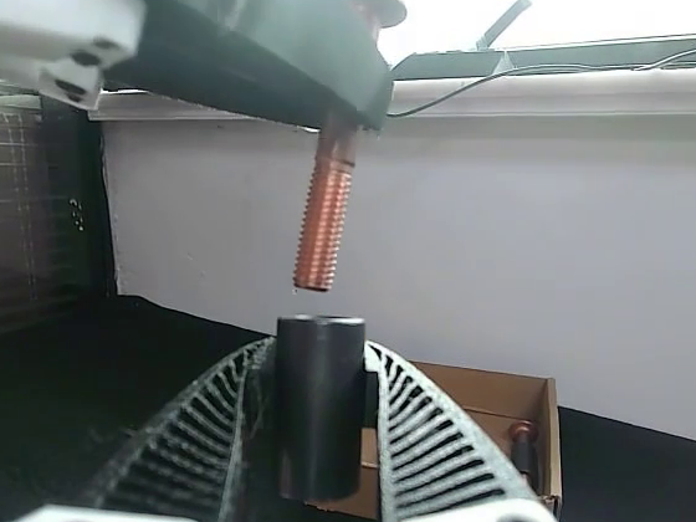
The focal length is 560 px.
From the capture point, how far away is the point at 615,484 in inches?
15.55

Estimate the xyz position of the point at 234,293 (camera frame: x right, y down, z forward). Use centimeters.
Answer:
(-13.6, 3.9, 67.0)

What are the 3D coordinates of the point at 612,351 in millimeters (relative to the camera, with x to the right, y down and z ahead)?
(212, 72, 462)

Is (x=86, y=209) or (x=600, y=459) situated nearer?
(x=600, y=459)

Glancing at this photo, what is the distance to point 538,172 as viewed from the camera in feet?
1.524

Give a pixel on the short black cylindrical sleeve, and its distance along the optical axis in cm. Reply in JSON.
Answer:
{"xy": [321, 400], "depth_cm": 12.1}

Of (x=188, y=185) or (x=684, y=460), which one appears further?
(x=188, y=185)

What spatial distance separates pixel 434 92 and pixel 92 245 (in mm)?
530

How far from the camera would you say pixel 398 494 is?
0.283 feet

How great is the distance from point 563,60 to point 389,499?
43.7 centimetres

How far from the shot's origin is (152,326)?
73.3cm

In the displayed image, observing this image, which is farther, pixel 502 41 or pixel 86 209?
pixel 86 209

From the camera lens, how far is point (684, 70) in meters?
0.382

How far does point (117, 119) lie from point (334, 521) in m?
0.548

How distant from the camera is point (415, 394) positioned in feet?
0.364

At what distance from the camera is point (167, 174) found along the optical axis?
2.266 ft

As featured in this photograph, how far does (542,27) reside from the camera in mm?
453

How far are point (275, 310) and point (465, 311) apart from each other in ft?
0.736
